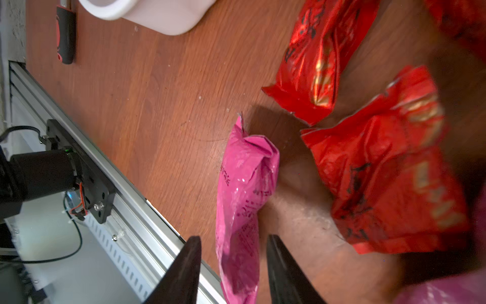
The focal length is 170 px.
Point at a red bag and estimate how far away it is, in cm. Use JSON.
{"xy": [400, 209], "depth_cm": 8.3}
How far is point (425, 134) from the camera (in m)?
0.069
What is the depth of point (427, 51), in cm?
9.0
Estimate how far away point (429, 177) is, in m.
0.078
